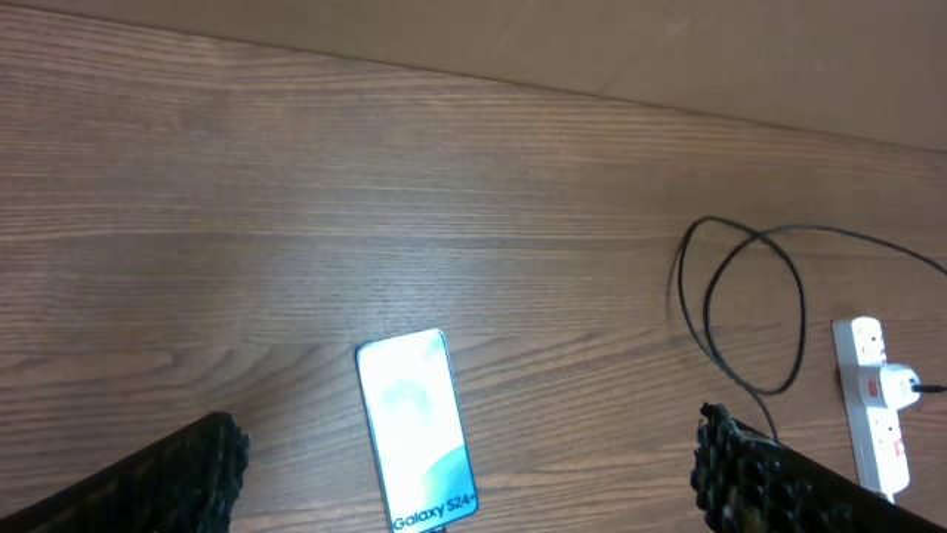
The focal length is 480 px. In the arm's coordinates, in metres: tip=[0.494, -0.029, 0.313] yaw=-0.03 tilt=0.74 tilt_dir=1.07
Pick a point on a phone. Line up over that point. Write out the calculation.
Phone: pixel (425, 471)
Where the gripper would land: (321, 376)
Offset right in the image ≈ 0.084 m
Offset up in the image ≈ -0.077 m
Image right, in the arm's axes = (cos(yaw), sin(yaw)) = (cos(-0.03), sin(-0.03)) = (1.000, -0.030)
Image up, in the arm's axes = (-sin(yaw), cos(yaw)) = (0.030, 1.000)
Move = offset right × image right + offset up × image up = 0.084 × (1.000, -0.030) + (-0.077) × (0.030, 1.000) = (0.082, -0.080) m
New position = tip + move = (0.494, -0.029) + (0.082, -0.080) = (0.576, -0.109) m
Length of the move = √(0.082² + (-0.080)²) = 0.115 m
Lined up to begin with (within 0.02 m)? 0.115 ≥ 0.02, so no
